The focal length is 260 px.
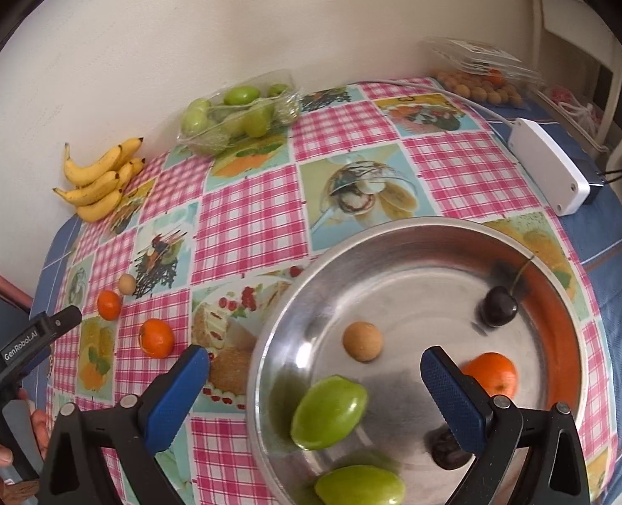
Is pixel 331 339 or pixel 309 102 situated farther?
pixel 309 102

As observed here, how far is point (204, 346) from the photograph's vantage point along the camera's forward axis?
19.8 cm

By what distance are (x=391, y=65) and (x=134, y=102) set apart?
1.515 feet

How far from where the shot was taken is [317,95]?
0.371 meters

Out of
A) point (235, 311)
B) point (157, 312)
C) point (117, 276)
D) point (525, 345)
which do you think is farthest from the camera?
point (117, 276)

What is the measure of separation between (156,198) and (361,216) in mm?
309

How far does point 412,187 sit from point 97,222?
0.570m

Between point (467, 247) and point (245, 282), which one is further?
point (245, 282)

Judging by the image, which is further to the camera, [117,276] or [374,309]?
[117,276]

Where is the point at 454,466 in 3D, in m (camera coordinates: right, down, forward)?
(0.086, 0.125, 0.093)

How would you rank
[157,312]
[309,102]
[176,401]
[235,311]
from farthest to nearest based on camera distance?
1. [309,102]
2. [157,312]
3. [235,311]
4. [176,401]

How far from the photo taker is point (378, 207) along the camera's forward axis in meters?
0.224

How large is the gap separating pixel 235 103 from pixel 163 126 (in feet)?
0.639

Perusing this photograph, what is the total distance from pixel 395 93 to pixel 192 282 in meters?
0.385

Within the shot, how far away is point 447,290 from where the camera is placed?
0.169 m

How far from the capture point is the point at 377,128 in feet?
0.923

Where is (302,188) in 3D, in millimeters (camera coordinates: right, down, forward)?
(-9, -67, 259)

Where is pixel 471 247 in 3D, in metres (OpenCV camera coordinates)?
(0.116, -0.006, 0.160)

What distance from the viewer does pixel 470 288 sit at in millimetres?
164

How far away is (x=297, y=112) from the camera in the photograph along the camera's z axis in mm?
314

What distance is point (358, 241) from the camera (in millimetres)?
172

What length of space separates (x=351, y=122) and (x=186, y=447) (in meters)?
0.400

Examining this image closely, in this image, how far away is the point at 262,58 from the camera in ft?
1.080
